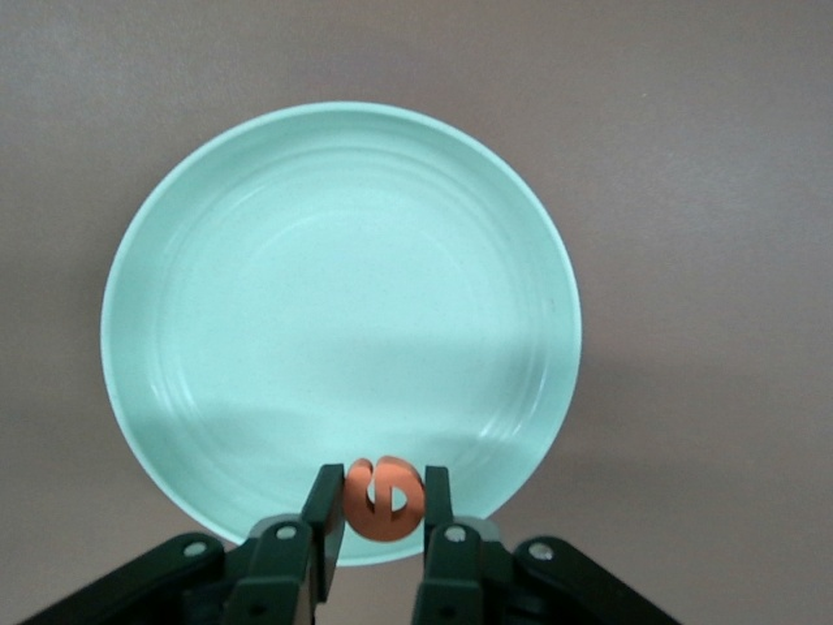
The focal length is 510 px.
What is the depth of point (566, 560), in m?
0.11
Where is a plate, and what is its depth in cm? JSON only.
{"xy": [342, 285], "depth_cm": 22.6}
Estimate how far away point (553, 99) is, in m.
0.23
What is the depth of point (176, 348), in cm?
21.6
